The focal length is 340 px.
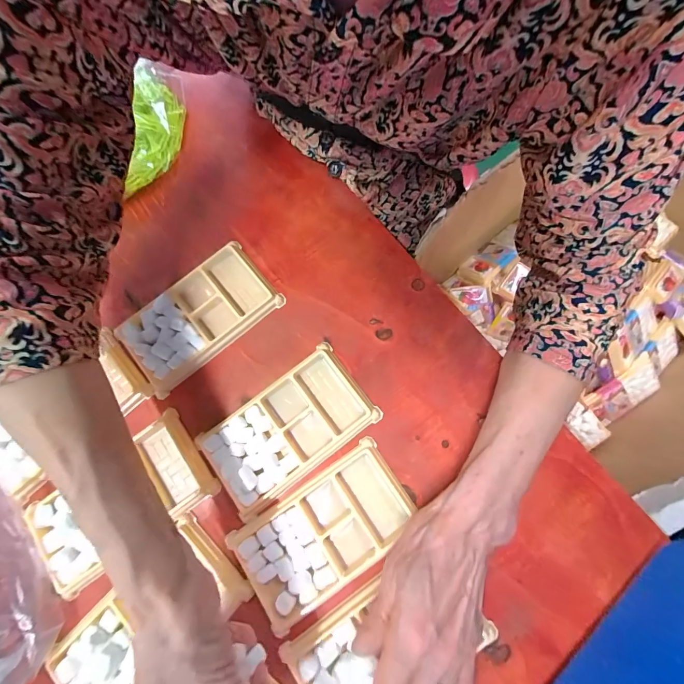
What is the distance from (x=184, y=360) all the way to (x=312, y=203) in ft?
0.625

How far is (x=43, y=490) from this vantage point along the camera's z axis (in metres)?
0.284

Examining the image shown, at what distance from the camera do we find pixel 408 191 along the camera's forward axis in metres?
0.354

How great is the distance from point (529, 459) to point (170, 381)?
0.289m

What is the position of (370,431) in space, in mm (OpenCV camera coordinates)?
(24, 75, 284)

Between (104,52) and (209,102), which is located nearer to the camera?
(104,52)

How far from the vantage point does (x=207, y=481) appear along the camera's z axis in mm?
279

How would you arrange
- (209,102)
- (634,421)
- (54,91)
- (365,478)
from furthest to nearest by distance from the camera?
(634,421), (209,102), (365,478), (54,91)

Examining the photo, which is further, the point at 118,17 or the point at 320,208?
the point at 320,208

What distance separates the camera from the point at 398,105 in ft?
0.824

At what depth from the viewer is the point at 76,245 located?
0.227 meters

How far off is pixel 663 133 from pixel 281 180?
289 mm

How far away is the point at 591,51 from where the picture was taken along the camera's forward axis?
16.6cm

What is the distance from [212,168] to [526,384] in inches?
14.08

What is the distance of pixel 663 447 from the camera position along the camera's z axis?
0.423 metres

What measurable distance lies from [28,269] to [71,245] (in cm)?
3.7

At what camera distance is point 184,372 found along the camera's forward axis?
296 millimetres

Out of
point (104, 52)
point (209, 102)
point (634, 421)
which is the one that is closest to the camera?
point (104, 52)

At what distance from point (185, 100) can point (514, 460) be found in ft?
1.519

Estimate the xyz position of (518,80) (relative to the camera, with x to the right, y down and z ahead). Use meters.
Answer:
(0.107, -0.159, 0.206)

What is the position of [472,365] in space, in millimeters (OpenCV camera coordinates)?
(112, 20, 292)

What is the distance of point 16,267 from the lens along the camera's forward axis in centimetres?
18.7

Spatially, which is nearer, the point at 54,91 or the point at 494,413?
the point at 54,91
